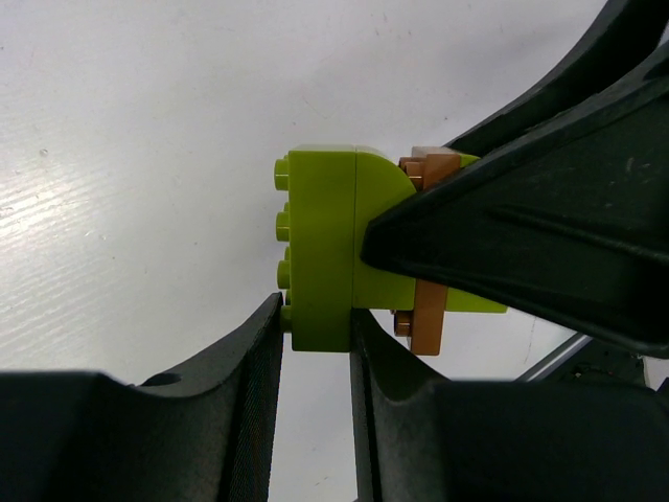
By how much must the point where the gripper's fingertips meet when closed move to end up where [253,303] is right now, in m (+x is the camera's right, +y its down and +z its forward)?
(-0.048, 0.017, 0.130)

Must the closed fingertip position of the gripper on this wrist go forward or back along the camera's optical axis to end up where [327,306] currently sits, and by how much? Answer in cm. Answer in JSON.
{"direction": "back", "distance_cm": 2.4}

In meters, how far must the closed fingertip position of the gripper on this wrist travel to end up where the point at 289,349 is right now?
0.154

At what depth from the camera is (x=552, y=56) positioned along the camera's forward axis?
0.365m

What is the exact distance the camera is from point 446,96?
32.5 centimetres

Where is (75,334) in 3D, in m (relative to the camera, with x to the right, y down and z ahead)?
(-0.153, 0.048, 0.240)

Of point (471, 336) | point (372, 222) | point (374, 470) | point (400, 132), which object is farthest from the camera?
point (471, 336)

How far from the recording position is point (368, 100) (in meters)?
0.300

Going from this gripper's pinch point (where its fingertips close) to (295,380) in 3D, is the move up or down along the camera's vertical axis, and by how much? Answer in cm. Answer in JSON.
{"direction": "down", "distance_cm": 7.4}

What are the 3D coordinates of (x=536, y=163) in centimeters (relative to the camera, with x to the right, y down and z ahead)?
(4.8, -2.1, 9.6)

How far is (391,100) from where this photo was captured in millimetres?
307

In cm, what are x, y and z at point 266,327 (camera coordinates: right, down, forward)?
(-1.8, 2.0, 10.9)

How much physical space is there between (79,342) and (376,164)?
222 mm

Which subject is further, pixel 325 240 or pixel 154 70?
pixel 154 70

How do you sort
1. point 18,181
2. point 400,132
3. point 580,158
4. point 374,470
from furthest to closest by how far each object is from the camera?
point 400,132 > point 18,181 > point 580,158 > point 374,470

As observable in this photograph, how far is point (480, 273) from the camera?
109mm

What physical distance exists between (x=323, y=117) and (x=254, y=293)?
0.432 ft

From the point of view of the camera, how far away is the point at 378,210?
11.5 cm

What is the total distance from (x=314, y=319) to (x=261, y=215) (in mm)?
163

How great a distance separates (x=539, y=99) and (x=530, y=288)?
0.200 ft

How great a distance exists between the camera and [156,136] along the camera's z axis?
0.248 metres

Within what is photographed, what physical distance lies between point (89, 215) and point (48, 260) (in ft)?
0.110

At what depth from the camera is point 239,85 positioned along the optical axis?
26.4 cm

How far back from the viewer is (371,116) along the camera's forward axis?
30.2 cm

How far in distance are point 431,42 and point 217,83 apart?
170 millimetres

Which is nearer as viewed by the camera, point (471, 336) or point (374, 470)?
point (374, 470)

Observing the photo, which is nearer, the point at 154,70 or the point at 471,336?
the point at 154,70
